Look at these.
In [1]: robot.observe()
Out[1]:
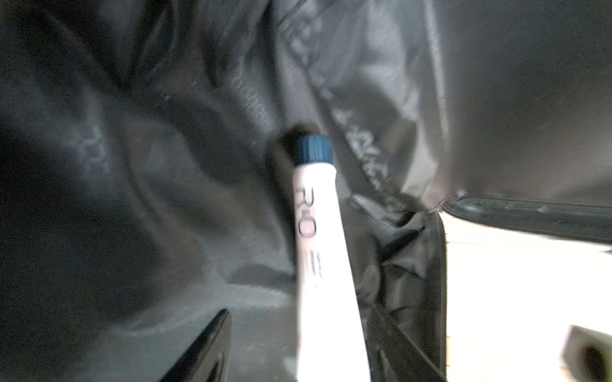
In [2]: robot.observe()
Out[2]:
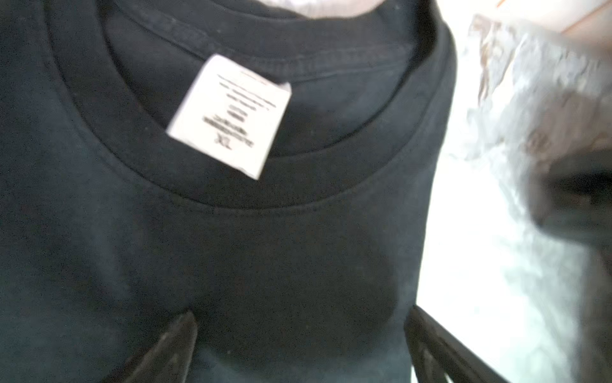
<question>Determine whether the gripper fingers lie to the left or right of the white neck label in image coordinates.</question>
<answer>right</answer>
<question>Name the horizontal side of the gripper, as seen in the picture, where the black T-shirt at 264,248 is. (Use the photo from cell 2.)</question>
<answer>left</answer>
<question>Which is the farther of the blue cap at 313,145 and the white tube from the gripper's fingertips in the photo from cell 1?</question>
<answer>blue cap</answer>
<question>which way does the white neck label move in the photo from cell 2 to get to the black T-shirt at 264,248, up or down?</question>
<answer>down</answer>
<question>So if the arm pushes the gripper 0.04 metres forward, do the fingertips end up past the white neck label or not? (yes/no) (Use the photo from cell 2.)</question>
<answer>yes</answer>
